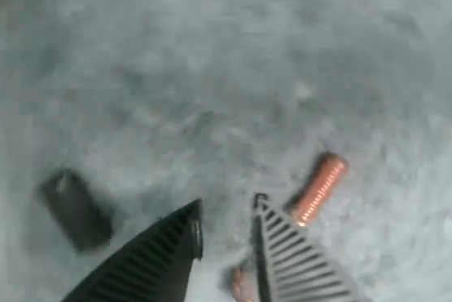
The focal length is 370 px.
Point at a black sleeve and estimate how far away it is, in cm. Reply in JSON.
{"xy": [76, 209], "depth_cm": 14.7}
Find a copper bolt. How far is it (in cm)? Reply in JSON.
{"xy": [319, 189], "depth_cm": 13.9}
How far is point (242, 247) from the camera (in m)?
0.159
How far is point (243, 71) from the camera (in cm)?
12.6
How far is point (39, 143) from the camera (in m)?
0.146
